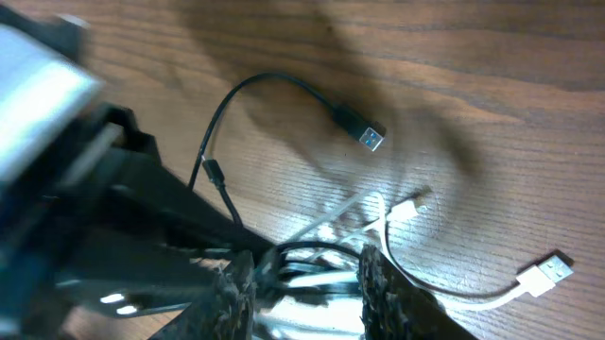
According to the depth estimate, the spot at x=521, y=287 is 7 in from the camera.
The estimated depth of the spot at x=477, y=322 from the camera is 8 in.
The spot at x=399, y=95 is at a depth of 8 in.
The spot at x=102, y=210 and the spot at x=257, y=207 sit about 6 in from each other.
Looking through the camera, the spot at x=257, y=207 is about 11 in away.
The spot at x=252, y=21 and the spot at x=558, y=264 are 10 in apart.
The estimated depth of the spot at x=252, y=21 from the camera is 10 in.
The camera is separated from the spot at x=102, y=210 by 4 in.
